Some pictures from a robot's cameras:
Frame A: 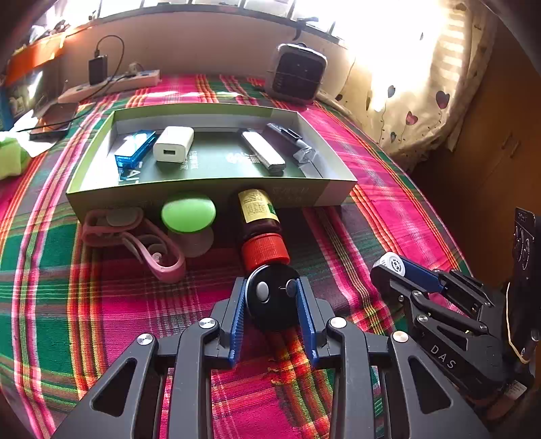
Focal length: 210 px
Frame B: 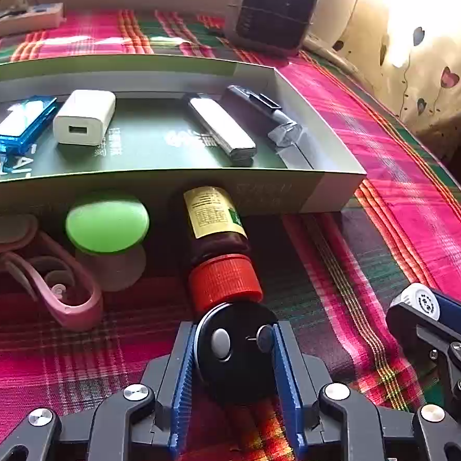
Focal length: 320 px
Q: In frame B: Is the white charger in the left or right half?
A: Left
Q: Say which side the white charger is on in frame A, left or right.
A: Left
